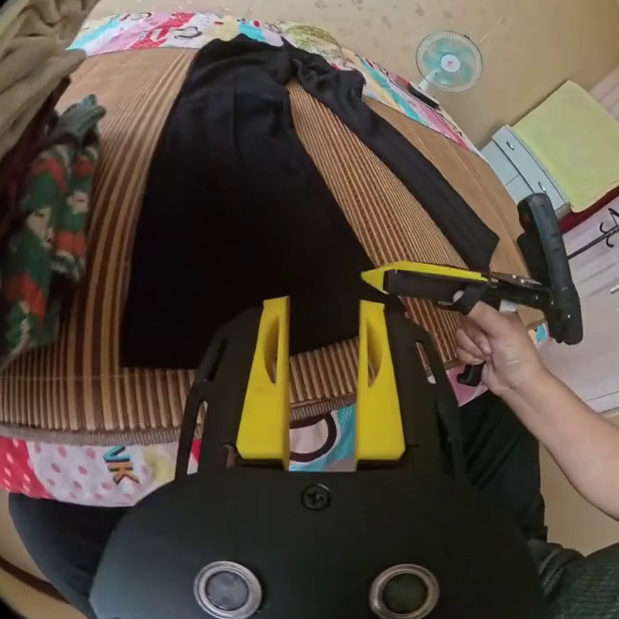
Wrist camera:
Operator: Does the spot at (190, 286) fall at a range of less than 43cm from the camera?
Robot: yes
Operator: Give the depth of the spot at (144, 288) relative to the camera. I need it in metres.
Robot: roughly 0.199m
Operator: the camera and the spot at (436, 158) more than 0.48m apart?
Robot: yes
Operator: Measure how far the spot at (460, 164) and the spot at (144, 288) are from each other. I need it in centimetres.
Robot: roughly 104.5cm
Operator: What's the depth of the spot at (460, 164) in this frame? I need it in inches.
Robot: roughly 28.6in
